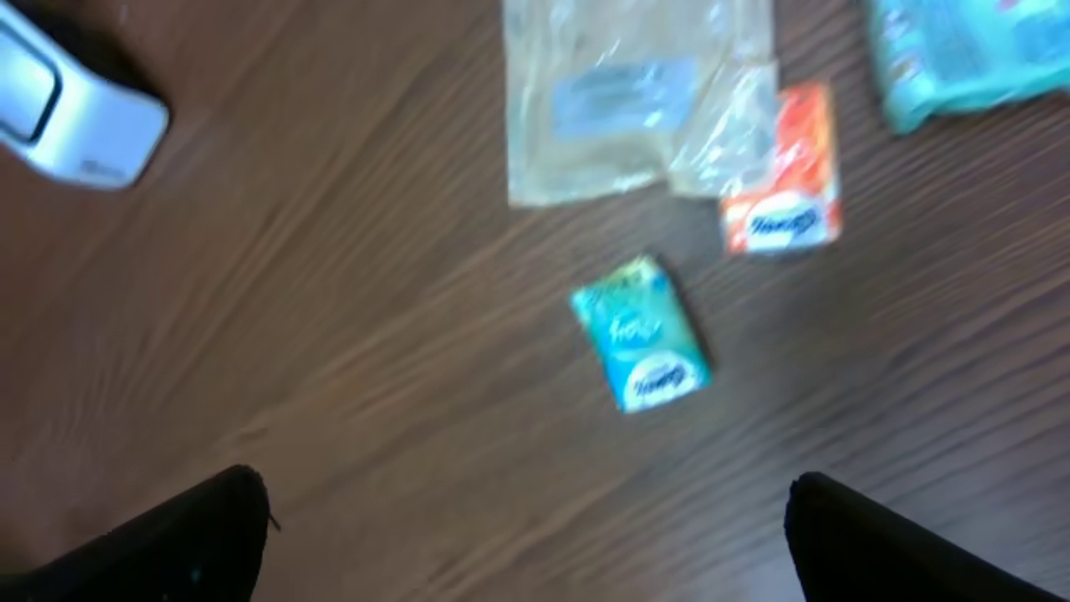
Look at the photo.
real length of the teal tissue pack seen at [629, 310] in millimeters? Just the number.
72

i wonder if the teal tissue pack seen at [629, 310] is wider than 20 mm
yes

